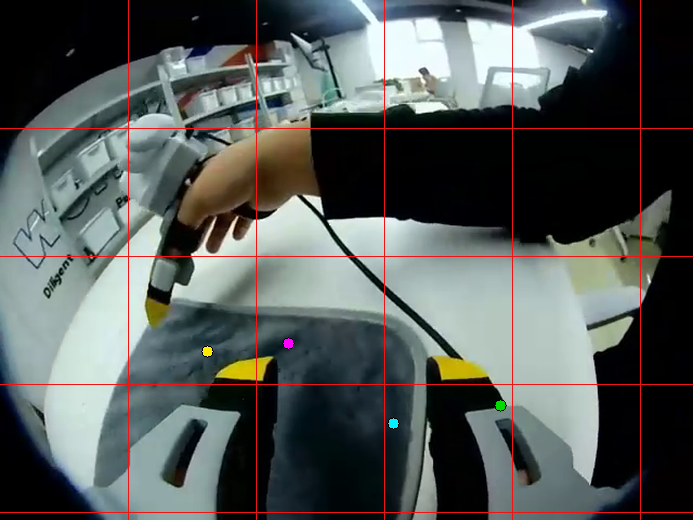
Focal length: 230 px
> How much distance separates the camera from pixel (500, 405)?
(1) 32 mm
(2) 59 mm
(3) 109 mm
2
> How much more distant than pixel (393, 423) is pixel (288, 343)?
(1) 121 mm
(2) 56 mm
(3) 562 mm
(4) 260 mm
2
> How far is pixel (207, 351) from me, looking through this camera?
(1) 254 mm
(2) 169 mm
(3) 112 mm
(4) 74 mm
2
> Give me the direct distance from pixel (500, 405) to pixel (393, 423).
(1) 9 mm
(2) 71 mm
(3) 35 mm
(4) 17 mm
2
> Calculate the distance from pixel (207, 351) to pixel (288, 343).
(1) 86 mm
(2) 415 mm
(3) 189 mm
1
